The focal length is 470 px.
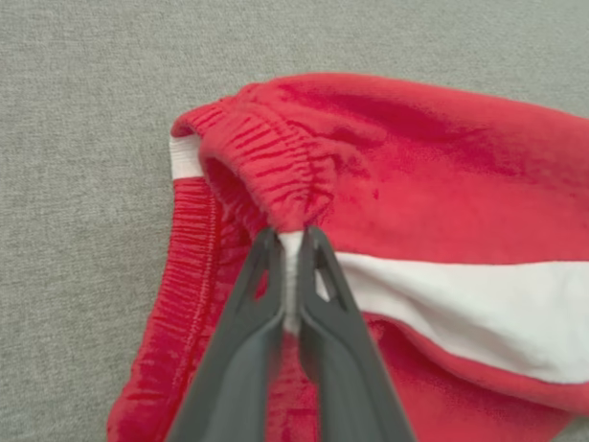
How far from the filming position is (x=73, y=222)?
16.4cm

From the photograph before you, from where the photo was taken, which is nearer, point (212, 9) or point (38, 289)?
point (38, 289)

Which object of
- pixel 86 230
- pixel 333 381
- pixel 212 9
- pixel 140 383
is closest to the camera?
pixel 333 381

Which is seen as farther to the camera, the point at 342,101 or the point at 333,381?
the point at 342,101

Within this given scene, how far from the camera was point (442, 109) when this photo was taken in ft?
0.535

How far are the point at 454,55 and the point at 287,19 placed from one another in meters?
0.115

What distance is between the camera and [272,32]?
26.1 centimetres

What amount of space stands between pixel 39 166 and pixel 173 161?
49 mm

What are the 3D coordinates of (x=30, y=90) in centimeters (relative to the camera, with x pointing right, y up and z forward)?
(-11.0, 5.4, 18.8)

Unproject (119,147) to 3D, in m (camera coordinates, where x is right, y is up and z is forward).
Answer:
(-0.071, 0.030, 0.186)

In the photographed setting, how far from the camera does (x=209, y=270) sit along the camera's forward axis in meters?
0.159

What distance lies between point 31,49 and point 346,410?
0.210 meters

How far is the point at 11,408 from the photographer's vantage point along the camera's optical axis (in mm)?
130

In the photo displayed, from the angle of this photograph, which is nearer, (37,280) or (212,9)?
(37,280)

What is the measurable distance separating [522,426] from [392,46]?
0.717 ft

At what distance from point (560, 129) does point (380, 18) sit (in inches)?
6.66

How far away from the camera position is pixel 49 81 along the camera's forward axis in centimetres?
19.3

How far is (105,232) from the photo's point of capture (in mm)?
165

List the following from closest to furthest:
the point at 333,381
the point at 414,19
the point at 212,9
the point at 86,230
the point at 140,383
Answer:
the point at 333,381 < the point at 140,383 < the point at 86,230 < the point at 212,9 < the point at 414,19

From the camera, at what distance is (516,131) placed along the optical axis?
6.76 inches

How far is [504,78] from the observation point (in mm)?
313

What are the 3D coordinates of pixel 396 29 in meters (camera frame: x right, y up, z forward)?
(0.066, 0.125, 0.304)

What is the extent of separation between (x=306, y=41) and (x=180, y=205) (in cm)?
14.2
